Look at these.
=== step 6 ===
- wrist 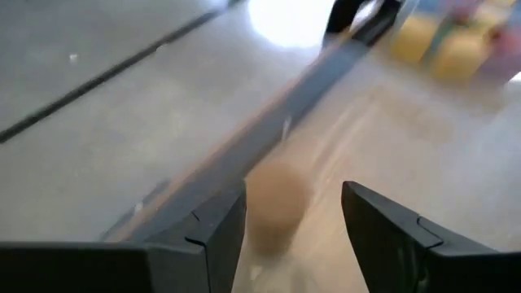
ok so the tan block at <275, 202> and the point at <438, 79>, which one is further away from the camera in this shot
the point at <438, 79>
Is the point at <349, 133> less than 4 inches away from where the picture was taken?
no
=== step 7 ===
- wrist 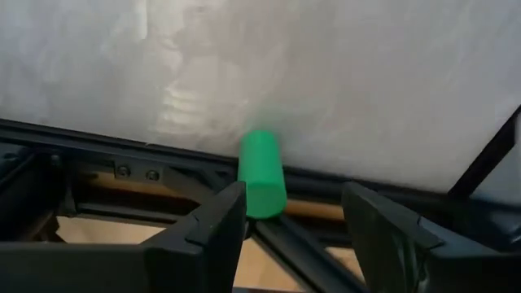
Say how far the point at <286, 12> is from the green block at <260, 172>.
3.9 inches
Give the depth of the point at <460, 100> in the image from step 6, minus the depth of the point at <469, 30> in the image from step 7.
3.0 inches
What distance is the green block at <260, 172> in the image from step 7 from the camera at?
6.2 inches
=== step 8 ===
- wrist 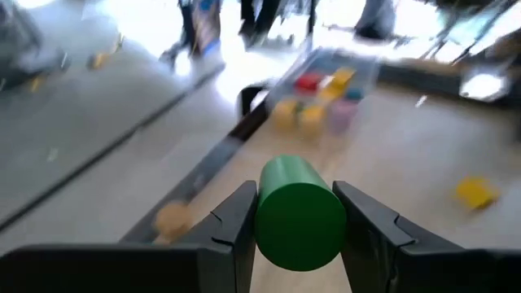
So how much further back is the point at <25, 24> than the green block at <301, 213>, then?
89.6 inches
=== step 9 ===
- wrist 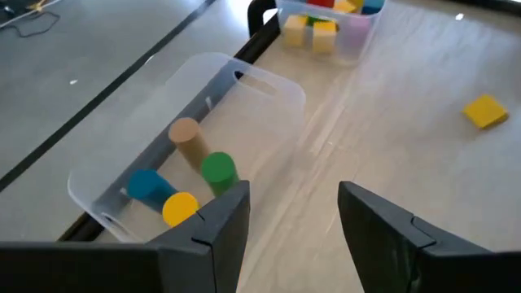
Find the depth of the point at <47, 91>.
64.7 inches
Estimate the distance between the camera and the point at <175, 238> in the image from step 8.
9.2 inches
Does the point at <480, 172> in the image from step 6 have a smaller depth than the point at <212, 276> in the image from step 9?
no
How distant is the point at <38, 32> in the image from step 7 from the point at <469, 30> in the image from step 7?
10.8 inches
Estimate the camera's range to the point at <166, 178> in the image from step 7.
7.5 inches
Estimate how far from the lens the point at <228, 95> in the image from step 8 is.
81.4 inches
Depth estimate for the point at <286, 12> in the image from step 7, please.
6.3 inches
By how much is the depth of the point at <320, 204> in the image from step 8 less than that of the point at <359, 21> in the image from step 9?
9.4 inches
